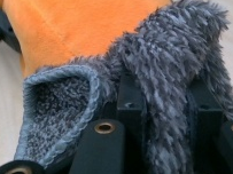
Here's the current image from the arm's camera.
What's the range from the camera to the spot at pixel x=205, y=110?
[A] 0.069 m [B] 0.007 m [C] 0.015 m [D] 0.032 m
[A] 0.069 m
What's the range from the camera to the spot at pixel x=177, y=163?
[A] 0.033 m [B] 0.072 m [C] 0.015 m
[B] 0.072 m
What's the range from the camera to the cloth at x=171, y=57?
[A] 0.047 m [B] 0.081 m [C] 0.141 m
[B] 0.081 m
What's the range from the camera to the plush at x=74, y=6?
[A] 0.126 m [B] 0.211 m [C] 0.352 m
[A] 0.126 m
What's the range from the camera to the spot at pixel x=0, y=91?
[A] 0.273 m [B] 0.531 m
[A] 0.273 m
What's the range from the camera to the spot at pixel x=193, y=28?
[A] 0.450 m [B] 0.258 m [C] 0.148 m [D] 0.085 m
[D] 0.085 m
